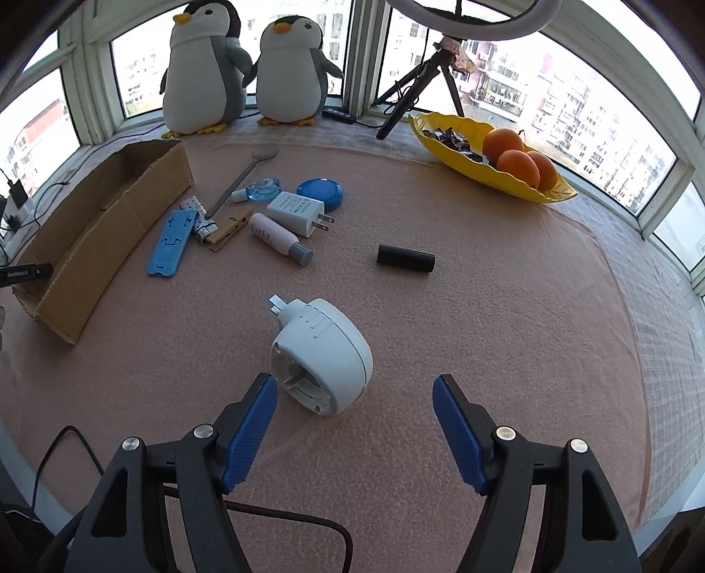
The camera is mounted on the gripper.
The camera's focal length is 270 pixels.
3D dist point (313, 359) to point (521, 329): 19.8 cm.
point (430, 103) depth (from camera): 42.7 cm.
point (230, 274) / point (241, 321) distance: 4.9 cm.
